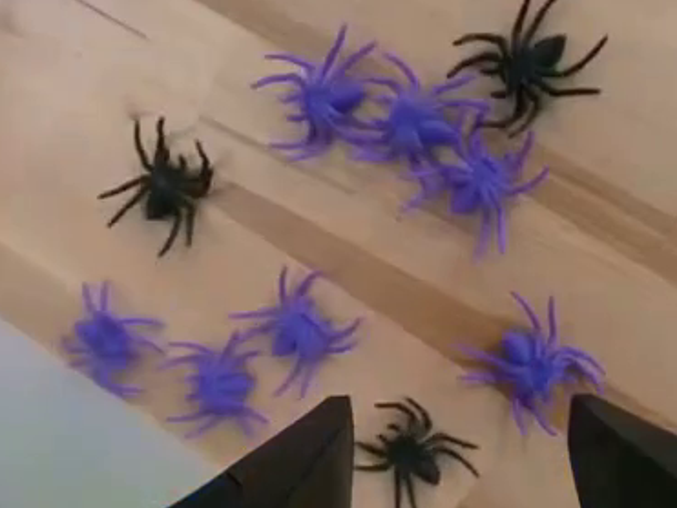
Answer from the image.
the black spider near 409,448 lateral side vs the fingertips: Left.
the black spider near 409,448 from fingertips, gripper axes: Left: 1.2 centimetres; down: 3.1 centimetres; forward: 3.7 centimetres.
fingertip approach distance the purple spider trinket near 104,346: 6.0 centimetres.
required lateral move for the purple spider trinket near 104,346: Left.
